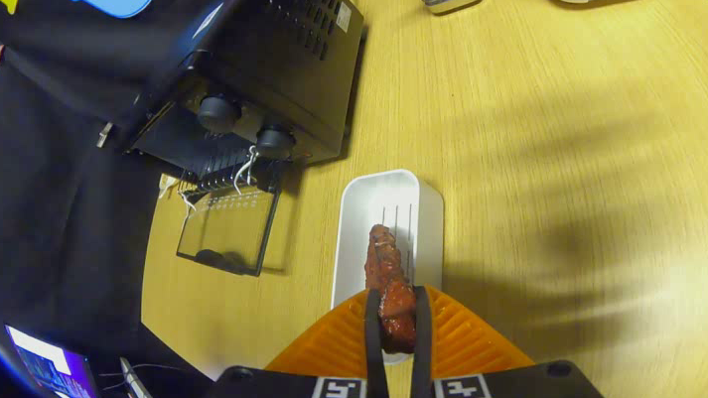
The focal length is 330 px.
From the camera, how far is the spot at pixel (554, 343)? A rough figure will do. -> It's 17 centimeters away.
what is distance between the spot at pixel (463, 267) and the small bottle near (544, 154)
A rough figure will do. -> I don't see the small bottle anywhere in the frame.
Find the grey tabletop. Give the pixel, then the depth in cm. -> There isn't a grey tabletop in this view.
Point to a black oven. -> (265, 68)
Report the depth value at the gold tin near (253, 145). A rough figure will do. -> This image doesn't seem to have a gold tin in it.
